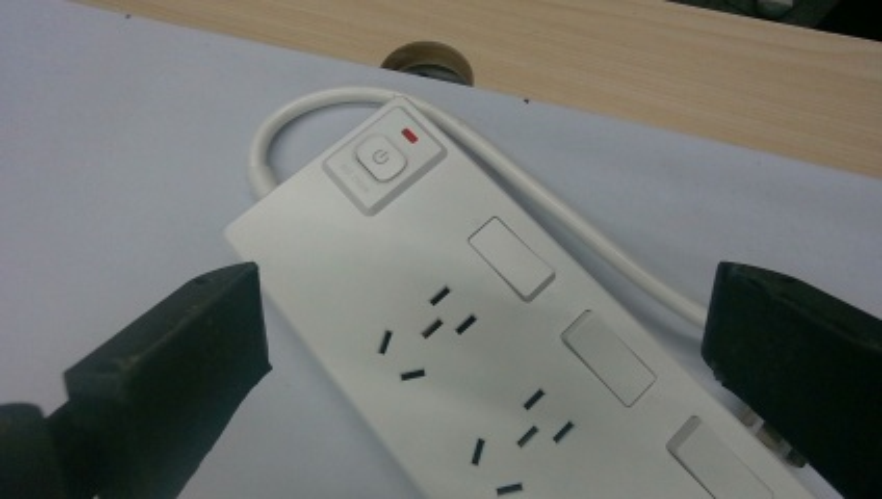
> Is the power strip at pixel (525,400) the wrong answer to 'which is more to the right in this image, the power strip at pixel (525,400) or the power button at pixel (381,159)?'
No.
> If the power button at pixel (381,159) tows the power strip at pixel (525,400) behind it, which way is the pair heading in the image, left or right?
Left.
